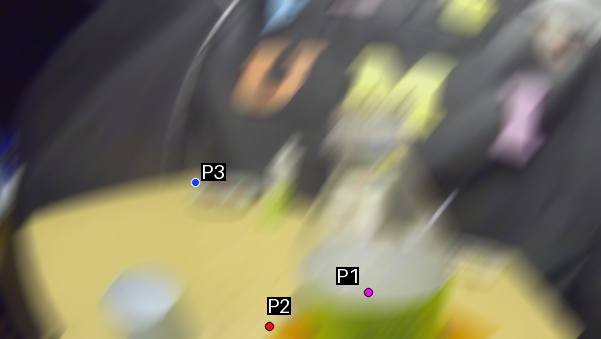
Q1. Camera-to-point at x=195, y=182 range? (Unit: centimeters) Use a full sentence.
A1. The range from the camera to the point at x=195, y=182 is 94.5 cm.

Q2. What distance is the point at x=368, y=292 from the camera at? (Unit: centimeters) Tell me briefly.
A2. The point at x=368, y=292 sits 7.1 cm from the camera.

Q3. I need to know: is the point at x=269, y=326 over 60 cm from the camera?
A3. No

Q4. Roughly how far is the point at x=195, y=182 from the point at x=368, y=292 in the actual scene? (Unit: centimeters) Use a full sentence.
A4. The point at x=368, y=292 lies at a distance from the point at x=195, y=182 of about 98.2 cm.

